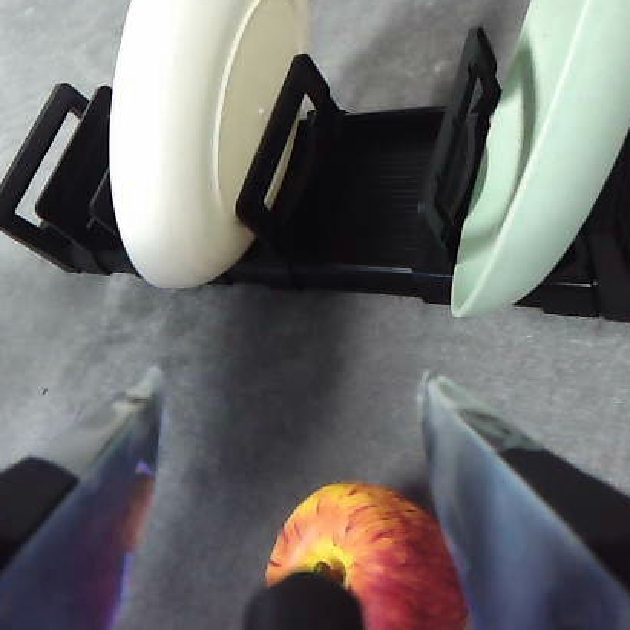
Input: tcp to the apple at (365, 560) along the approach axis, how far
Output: That'd be 7.2 centimetres.
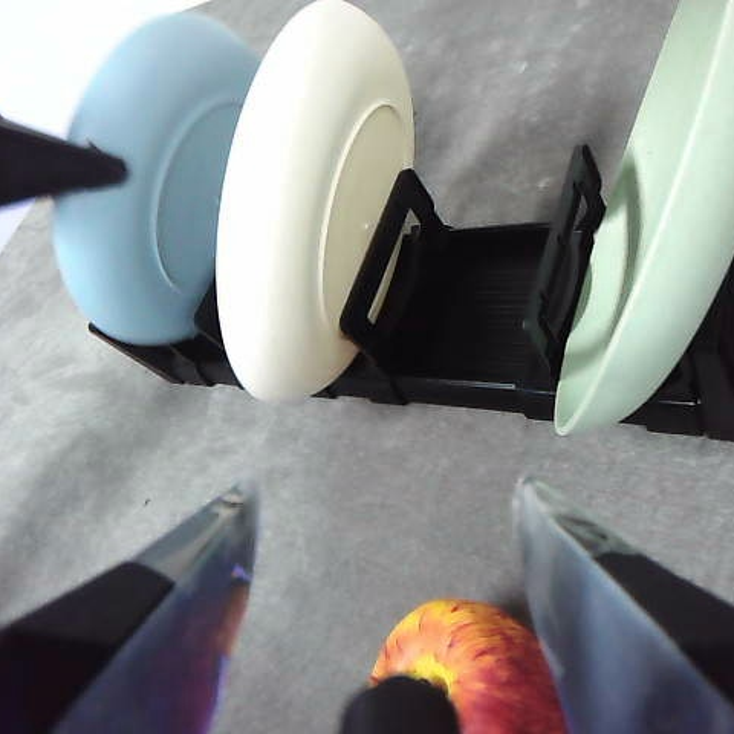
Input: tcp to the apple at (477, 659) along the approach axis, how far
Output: That'd be 7.2 centimetres.
